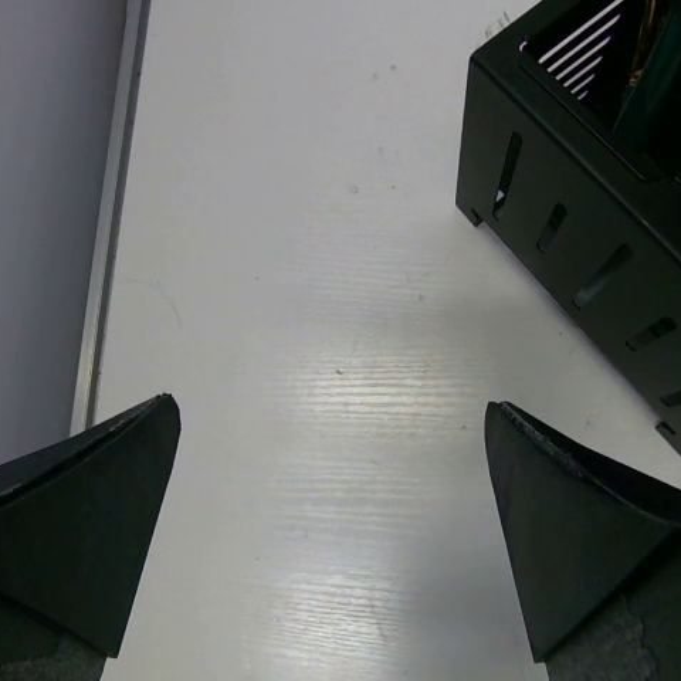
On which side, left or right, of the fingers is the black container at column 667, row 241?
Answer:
right
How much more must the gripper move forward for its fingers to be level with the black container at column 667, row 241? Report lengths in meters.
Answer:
0.066 meters
